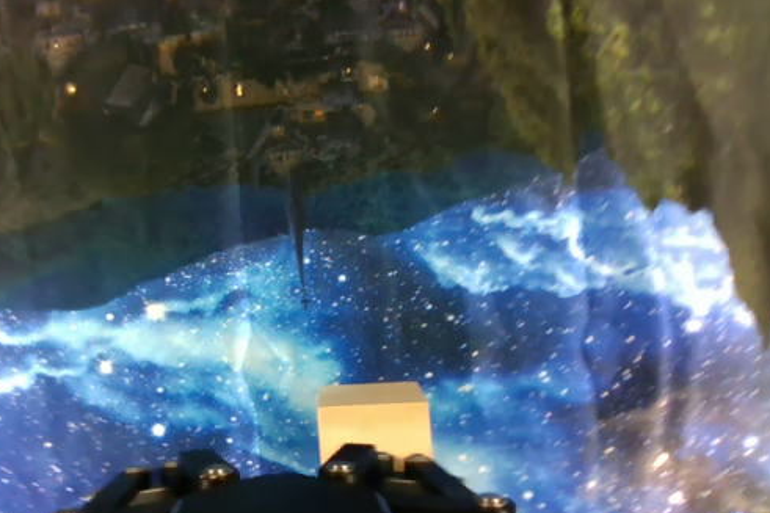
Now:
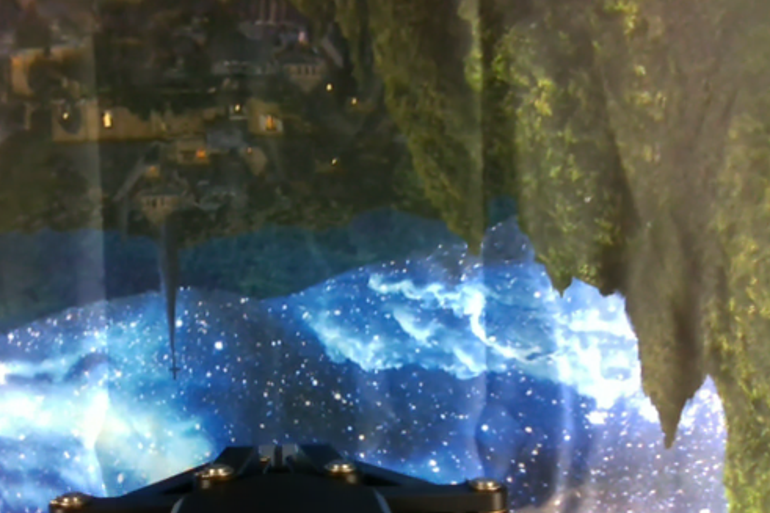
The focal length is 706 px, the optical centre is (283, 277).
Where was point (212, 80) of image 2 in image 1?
[326, 49]
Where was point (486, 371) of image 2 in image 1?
[587, 288]
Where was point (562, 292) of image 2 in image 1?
[652, 211]
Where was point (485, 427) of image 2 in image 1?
[589, 339]
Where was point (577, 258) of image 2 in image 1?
[664, 180]
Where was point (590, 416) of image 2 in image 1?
[687, 324]
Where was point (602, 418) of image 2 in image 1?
[699, 325]
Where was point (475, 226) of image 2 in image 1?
[567, 159]
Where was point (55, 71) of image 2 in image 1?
[195, 52]
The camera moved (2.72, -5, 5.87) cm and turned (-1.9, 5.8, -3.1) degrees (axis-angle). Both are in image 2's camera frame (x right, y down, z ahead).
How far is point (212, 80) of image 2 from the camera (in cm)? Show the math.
Same point in image 1: (326, 49)
Lens distortion: small
Corrected for the turn = (326, 49) rotated by (1.9, -5.8, 3.1) degrees = (268, 24)
Shift in x = 268 - 212 = 56 px
Pixels from centre = 268 - 283 = -15 px
Depth = (focal length × move right - pixels from centre × move ahead) / shift = (706 × 2.72 - (-15) × 5.87) / 56 = (1920.32 - (-88.05)) / 56 = 2008.37 / 56 = 35.9 cm
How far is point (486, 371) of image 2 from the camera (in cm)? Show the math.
Same point in image 1: (587, 288)
Lens distortion: small
Corrected for the turn = (587, 288) rotated by (1.9, -5.8, 3.1) degrees = (505, 279)
Shift in y = 279 - 371 = -92 px
Pixels from centre = 279 - 277 = 2 px
Depth = (focal length × move down - pixels from centre × move ahead) / shift = (706 × (-5) - 2 × 5.87) / (-92) = (-3530 - 11.74) / (-92) = -3541.74 / (-92) = 38.5 cm
